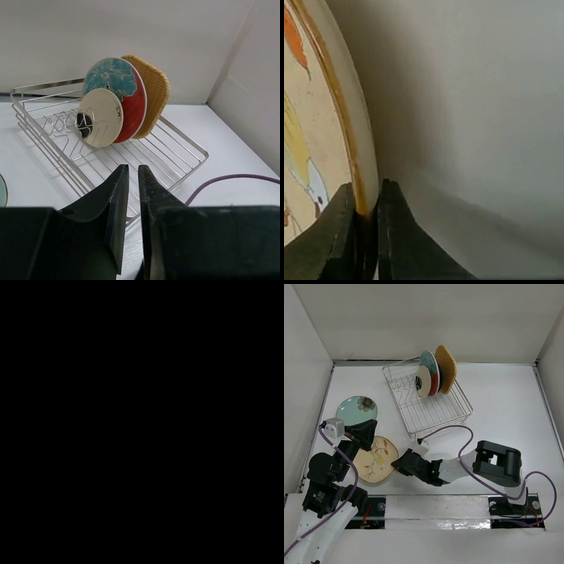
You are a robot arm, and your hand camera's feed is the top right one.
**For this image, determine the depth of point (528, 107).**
roughly 11 centimeters

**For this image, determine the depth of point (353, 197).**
roughly 13 centimeters

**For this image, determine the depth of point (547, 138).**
roughly 11 centimeters

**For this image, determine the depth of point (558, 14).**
roughly 10 centimeters

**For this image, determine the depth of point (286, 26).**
roughly 15 centimeters

